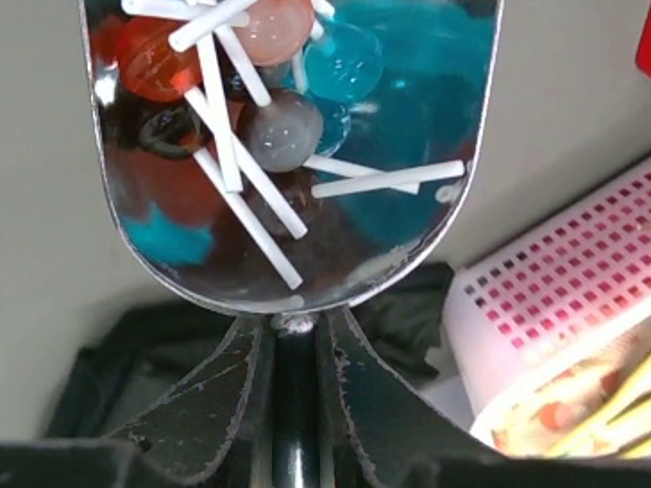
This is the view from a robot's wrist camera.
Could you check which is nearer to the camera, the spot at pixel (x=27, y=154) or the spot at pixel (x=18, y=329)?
Pretty sure it's the spot at pixel (x=27, y=154).
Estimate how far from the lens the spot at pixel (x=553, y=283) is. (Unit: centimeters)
Approximately 43.9 cm.
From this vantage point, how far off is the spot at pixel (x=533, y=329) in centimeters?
It's roughly 42.1 cm from the lens.
